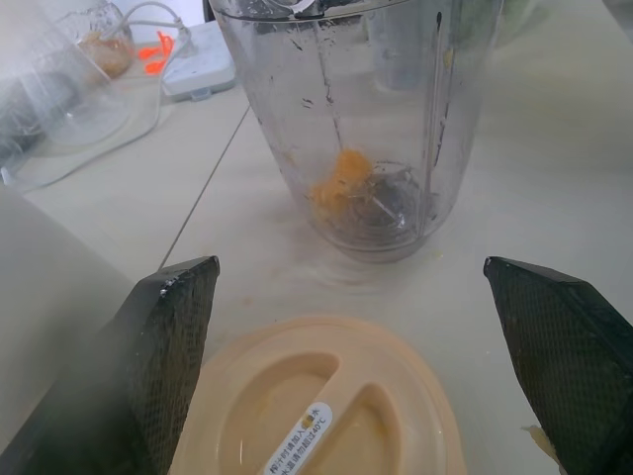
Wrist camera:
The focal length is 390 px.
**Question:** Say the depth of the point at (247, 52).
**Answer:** Maybe 14.9 centimetres.

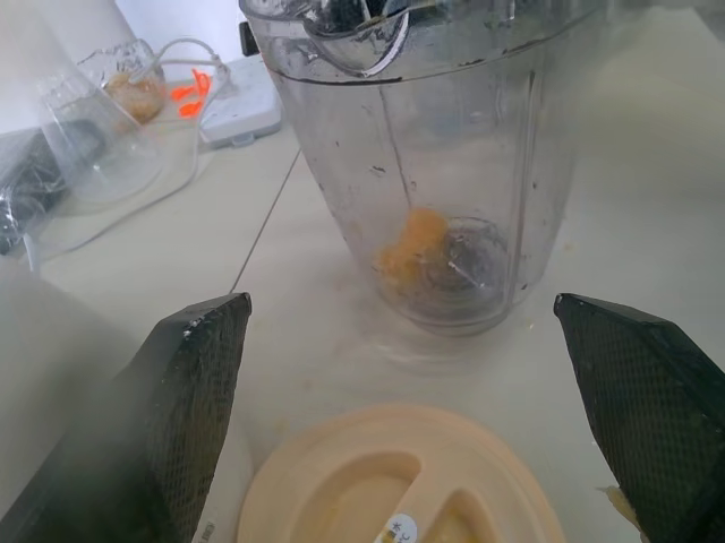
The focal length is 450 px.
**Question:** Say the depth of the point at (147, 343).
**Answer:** Maybe 6.8 centimetres.

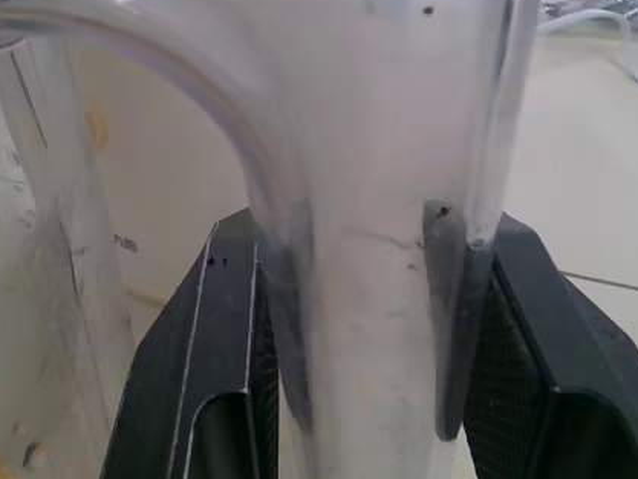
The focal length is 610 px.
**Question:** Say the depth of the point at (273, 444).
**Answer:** Maybe 7.1 centimetres.

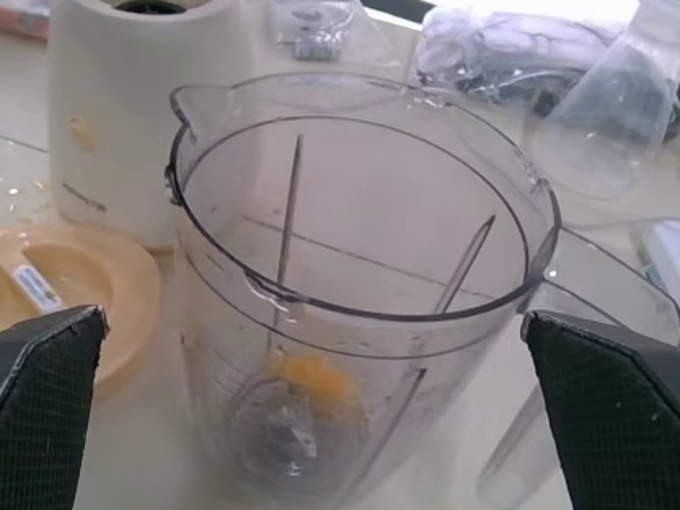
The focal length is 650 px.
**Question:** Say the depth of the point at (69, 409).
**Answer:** Maybe 7.9 centimetres.

